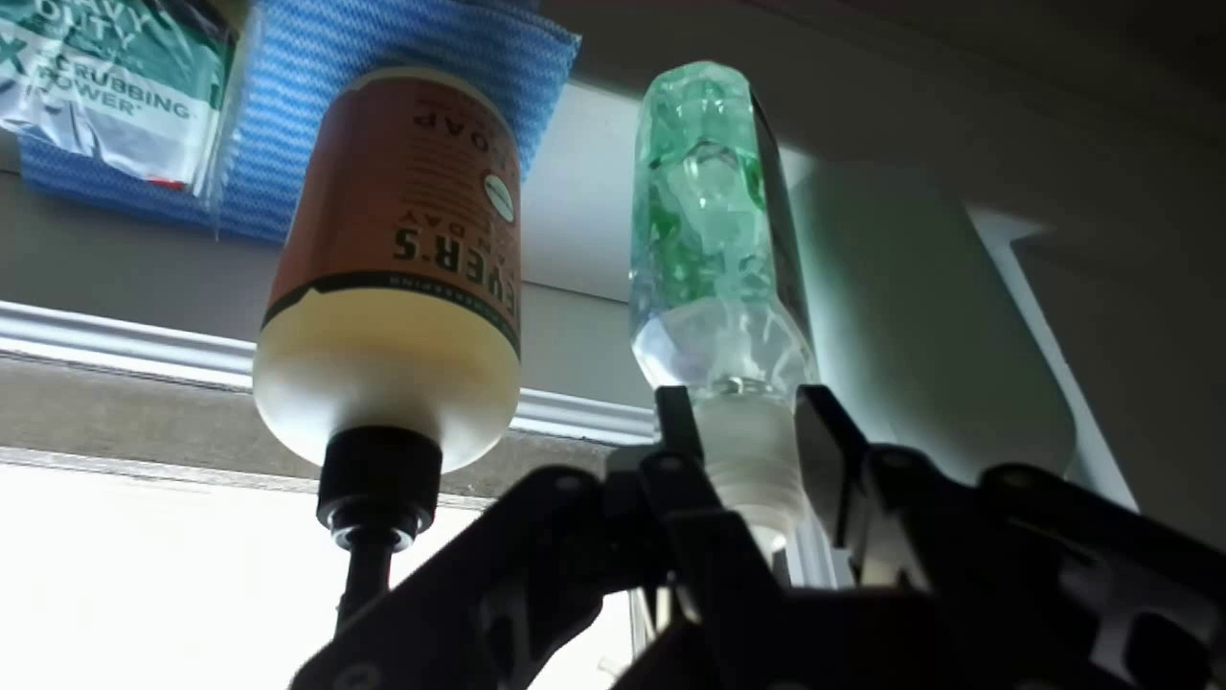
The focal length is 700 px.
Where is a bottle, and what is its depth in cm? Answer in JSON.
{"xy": [716, 303], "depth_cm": 17.8}
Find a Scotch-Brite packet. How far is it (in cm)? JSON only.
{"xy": [112, 63], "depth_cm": 19.8}
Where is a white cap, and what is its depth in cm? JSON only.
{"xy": [747, 427], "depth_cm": 16.7}
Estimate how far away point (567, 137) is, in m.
0.260
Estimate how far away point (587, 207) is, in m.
0.288
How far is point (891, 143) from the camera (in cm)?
29.8
